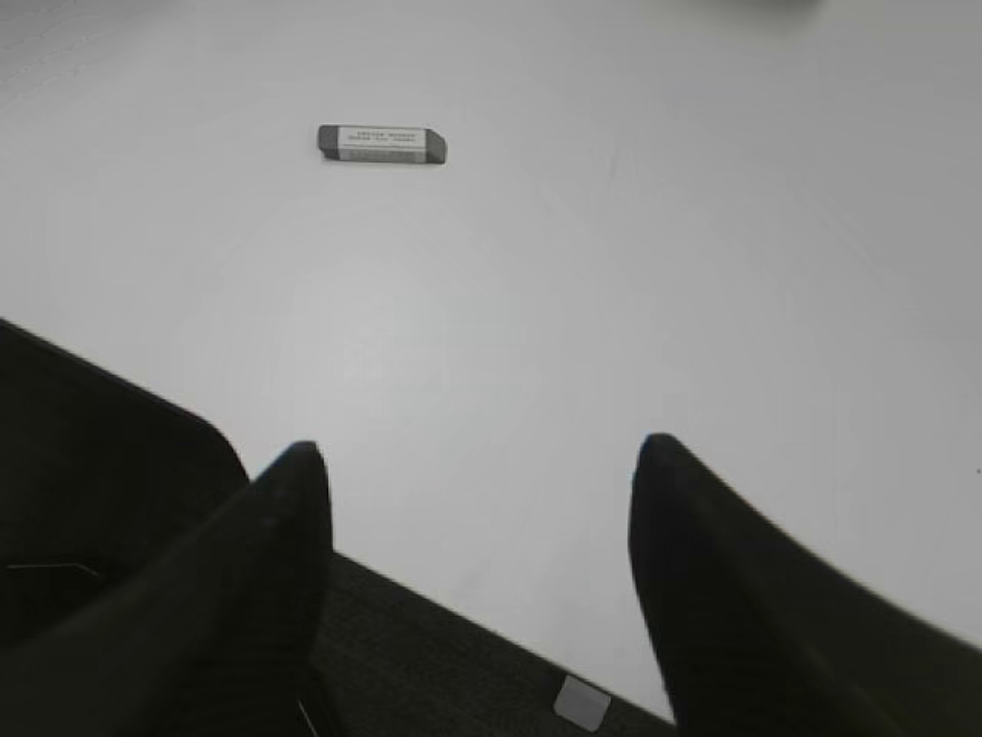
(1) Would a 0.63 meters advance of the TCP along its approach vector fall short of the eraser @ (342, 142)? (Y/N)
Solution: N.
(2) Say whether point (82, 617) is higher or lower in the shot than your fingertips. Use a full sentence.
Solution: Point (82, 617) is lower in the shot.
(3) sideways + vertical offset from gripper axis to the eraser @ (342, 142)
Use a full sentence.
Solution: In the wrist camera view, aligning the jaws with the eraser @ (342, 142) takes a move of 0.067 meters to the left and 0.007 meters up.
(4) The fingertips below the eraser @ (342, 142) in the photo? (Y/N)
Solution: Y.
